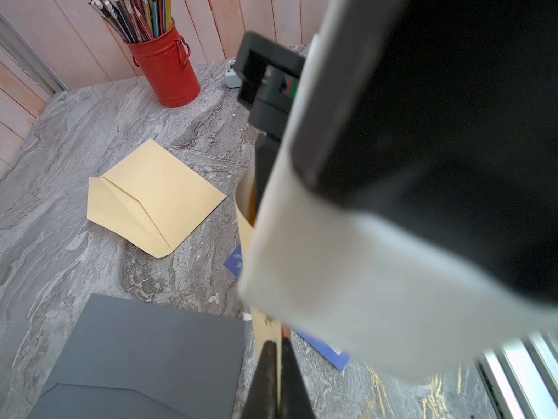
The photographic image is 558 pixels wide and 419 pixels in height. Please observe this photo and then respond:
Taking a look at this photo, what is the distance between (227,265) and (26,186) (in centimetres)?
42.3

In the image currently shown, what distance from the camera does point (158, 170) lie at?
405 mm

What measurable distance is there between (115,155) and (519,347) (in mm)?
614

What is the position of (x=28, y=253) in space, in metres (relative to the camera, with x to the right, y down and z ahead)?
(-0.376, 0.062, 0.360)

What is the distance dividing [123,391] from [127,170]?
31.0 centimetres

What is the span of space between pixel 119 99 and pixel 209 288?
47.9 cm

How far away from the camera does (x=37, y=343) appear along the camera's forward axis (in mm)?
290

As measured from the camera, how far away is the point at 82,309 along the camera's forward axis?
30.4 cm

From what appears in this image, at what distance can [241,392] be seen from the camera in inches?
9.35

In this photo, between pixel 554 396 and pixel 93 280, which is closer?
pixel 554 396

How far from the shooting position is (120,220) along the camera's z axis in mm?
345

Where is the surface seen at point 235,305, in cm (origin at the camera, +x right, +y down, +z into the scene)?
(-5.1, 10.6, 28.1)

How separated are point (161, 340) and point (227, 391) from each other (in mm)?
94

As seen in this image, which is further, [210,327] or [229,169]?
[229,169]

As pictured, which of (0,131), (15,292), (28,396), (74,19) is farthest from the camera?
(74,19)

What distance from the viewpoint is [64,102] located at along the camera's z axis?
0.56 metres

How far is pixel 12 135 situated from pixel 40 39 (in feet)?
0.70

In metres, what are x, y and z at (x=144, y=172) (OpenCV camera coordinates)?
(-0.227, -0.057, 0.407)

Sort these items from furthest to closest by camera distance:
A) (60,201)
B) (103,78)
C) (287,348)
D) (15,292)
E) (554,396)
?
(103,78)
(60,201)
(15,292)
(554,396)
(287,348)

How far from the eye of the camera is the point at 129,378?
0.841 feet

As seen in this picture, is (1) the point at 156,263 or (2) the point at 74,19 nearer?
(1) the point at 156,263

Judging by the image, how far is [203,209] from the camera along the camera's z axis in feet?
1.16

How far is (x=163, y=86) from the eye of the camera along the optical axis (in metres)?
0.46
